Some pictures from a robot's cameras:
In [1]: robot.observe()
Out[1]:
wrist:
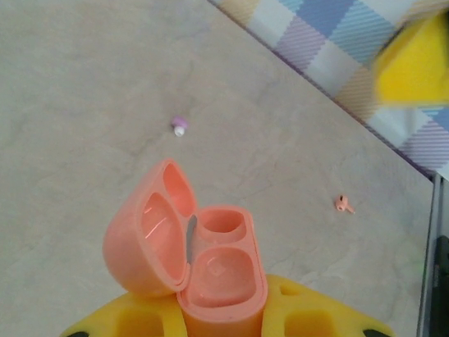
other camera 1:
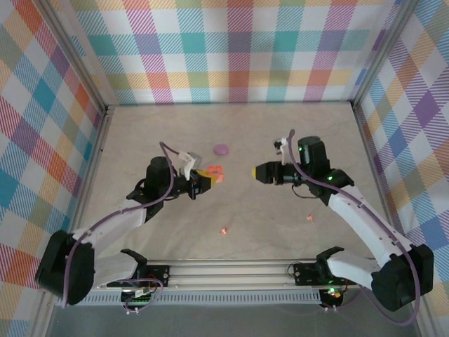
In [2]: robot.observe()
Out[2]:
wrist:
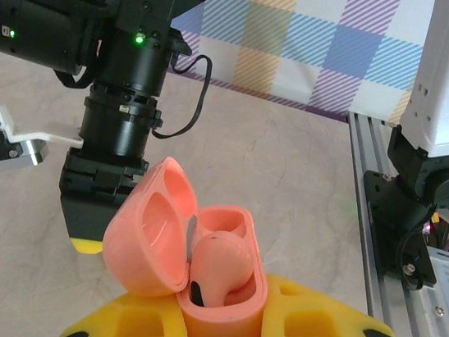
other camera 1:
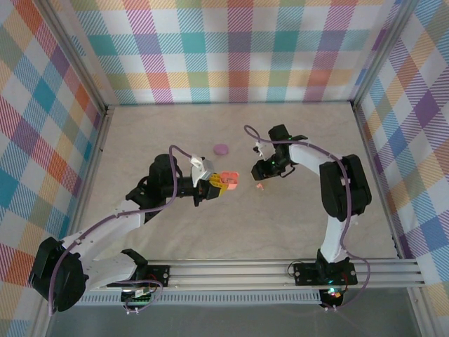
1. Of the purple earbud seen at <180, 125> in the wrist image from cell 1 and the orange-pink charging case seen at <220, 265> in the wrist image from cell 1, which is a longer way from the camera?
the purple earbud
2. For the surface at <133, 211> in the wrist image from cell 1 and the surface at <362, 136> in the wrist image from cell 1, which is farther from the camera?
the surface at <362, 136> in the wrist image from cell 1
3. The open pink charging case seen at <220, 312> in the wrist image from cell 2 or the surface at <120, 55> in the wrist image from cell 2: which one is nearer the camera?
the open pink charging case seen at <220, 312> in the wrist image from cell 2
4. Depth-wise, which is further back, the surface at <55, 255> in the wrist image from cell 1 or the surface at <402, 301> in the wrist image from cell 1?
the surface at <402, 301> in the wrist image from cell 1
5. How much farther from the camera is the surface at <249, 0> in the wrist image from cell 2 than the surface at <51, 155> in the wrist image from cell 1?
32.8 cm
